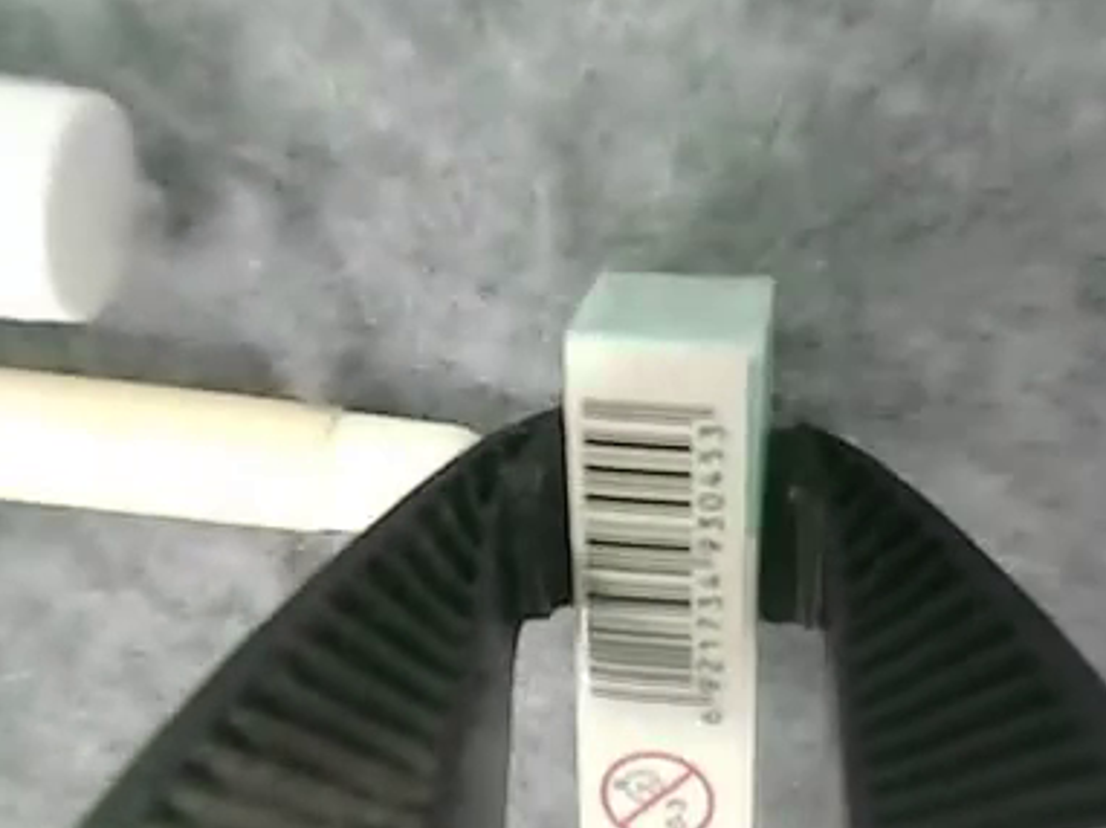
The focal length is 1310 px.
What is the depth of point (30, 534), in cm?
14.9
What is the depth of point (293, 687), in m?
0.09
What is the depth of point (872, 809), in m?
0.08
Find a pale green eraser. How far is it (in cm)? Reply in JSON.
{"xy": [667, 395], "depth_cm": 11.1}
